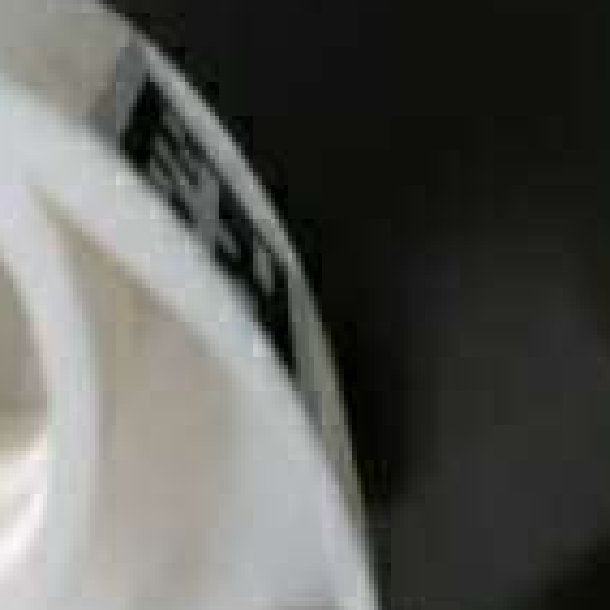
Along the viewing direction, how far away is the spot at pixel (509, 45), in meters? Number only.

0.085

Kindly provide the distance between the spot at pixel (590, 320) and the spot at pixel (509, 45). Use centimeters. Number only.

2.6

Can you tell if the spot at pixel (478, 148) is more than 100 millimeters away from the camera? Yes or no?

No

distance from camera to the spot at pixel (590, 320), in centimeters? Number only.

9.3

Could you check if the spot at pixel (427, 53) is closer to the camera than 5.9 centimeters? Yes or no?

No

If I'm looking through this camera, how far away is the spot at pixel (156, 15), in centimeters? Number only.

8.0

